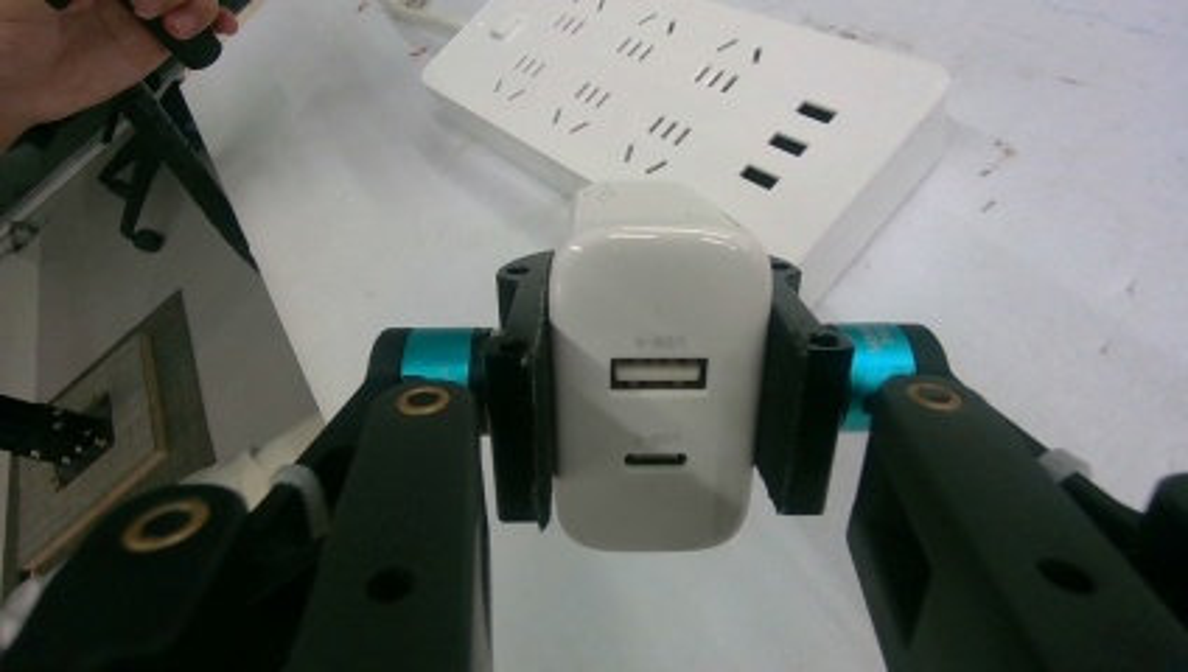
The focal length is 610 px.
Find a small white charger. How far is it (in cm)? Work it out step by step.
Position in the image: (662, 273)
Edges: (556, 366), (760, 366)
Size in pixels = 760 - 556 = 204 px
Real size ≈ 3.2 cm
Depth = focal length × real size / size in pixels = 610 × 3.2 / 204 = 9.6 cm
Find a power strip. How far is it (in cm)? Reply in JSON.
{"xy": [704, 96], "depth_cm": 21.2}
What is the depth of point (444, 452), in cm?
6.5
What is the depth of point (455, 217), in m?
0.282
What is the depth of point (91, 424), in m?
1.565
